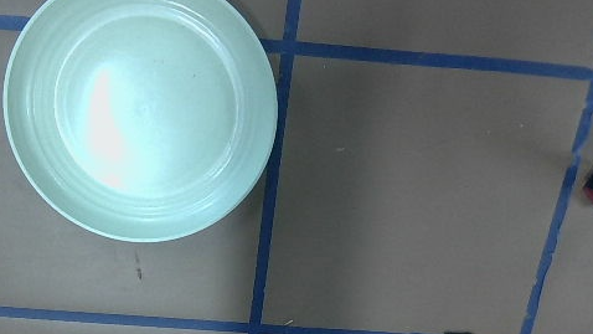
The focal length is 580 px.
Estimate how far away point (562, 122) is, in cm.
45.3
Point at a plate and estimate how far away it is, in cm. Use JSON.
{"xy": [140, 94], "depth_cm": 43.7}
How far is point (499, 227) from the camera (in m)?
0.480
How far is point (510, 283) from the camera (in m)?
0.496
